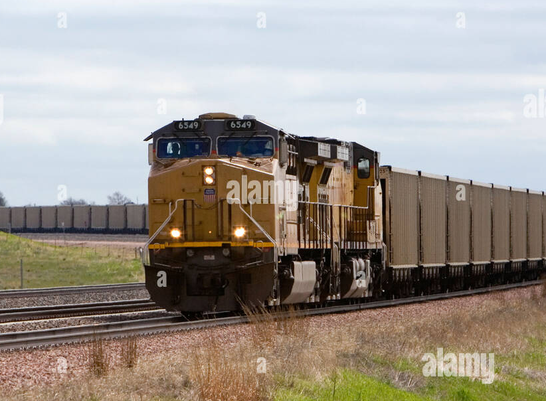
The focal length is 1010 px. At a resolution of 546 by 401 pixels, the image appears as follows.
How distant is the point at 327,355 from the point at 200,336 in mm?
2377

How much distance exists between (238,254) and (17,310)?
5.60 m

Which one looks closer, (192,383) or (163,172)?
(192,383)

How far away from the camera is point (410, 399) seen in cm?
1523

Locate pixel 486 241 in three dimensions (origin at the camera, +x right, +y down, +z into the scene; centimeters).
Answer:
(755, 147, 3587)

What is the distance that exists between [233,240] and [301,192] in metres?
2.60

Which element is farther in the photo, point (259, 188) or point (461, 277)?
point (461, 277)

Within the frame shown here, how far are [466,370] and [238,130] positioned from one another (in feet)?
22.4

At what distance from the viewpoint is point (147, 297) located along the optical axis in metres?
28.8

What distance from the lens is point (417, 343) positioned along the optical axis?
18753mm

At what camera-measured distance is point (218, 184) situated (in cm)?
2053

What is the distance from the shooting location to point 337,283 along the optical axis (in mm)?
24212

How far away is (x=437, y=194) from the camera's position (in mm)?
31725

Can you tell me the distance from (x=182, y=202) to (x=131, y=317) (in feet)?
8.99

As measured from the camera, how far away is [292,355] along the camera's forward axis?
615 inches

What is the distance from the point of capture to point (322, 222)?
76.5 ft

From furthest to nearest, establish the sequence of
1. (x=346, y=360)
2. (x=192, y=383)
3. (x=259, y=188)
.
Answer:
(x=259, y=188)
(x=346, y=360)
(x=192, y=383)

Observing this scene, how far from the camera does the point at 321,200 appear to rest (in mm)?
23488

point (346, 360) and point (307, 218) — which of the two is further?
point (307, 218)

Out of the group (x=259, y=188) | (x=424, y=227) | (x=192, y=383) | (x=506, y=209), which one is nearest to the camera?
(x=192, y=383)

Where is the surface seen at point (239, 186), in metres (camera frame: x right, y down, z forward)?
(-0.68, -0.27, 20.43)

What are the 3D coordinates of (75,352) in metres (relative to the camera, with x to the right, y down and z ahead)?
(-2.89, 2.22, 14.73)

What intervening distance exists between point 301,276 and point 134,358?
810 cm
